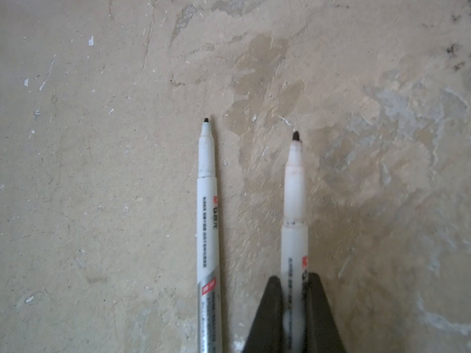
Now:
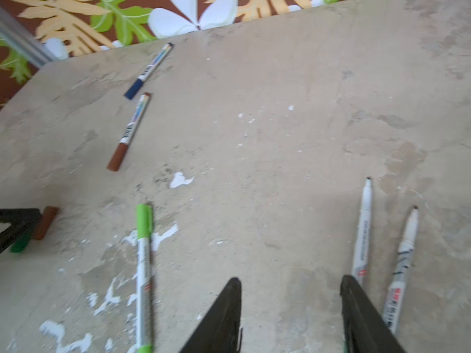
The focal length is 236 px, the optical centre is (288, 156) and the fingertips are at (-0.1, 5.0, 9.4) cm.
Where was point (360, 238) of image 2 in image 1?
[200, 229]
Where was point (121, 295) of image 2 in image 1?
out of view
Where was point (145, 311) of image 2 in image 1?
out of view
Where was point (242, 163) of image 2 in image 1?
[40, 162]
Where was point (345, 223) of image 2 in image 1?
[186, 207]
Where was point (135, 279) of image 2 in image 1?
out of view
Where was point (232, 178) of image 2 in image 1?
[31, 191]
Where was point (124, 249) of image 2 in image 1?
out of view
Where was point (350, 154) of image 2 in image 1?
[180, 87]
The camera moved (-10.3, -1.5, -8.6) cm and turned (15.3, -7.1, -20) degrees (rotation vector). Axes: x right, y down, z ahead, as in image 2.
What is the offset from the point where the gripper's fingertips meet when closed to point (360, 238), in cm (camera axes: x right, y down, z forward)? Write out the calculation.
Same point in image 1: (200, 229)
Lens distortion: small
With the camera's turn undone = (200, 229) rotated by (-15.3, 7.1, 20) degrees = (192, 266)
Shift in x = 192 - 360 = -168 px
Pixels from centre = 192 - 288 = -96 px
Depth = (focal length × move right - pixels from centre × move ahead) / shift = (236 × (-10.3) - (-96) × (-8.6)) / (-168) = (-2430.8 - 825.6) / (-168) = -3256.4 / (-168) = 19.4 cm
Right of the camera ≈ 6.0 cm
Down from the camera ≈ 6.3 cm
Offset = (right, down, depth) - fingertips = (6.0, 6.3, 19.4) - (-0.1, 5.0, 9.4) = (6.1, 1.3, 10.0) cm
Between the fingers? no
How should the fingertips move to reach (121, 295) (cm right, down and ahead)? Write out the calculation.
Same point in image 1: out of view, so can't triangulate
Estimated depth ≈ 23.3 cm
Right of the camera ≈ -16.5 cm
Down from the camera ≈ 12.9 cm
Offset = (right, down, depth) - fingertips = (-16.5, 12.9, 23.3) - (-0.1, 5.0, 9.4) = (-16.4, 7.9, 13.9) cm
Between the fingers? no
